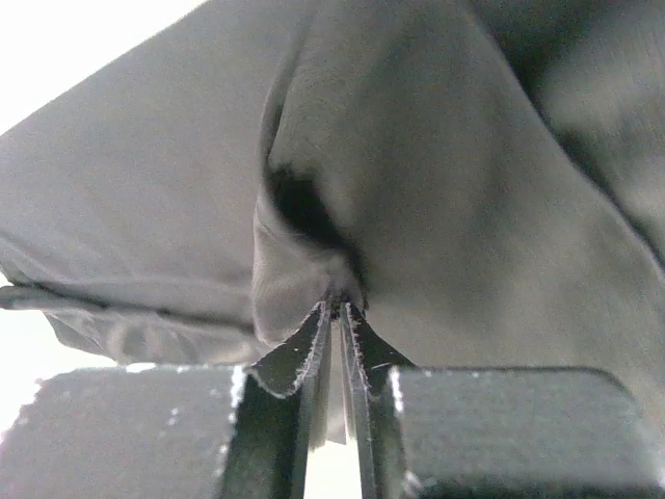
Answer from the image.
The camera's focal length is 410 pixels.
- distance from camera to the black cloth seen at 436,187: 0.121 m.
- camera depth of point 522,106: 0.098 m.
- spatial distance the black cloth seen at 436,187 to point 335,181: 0.033 m.
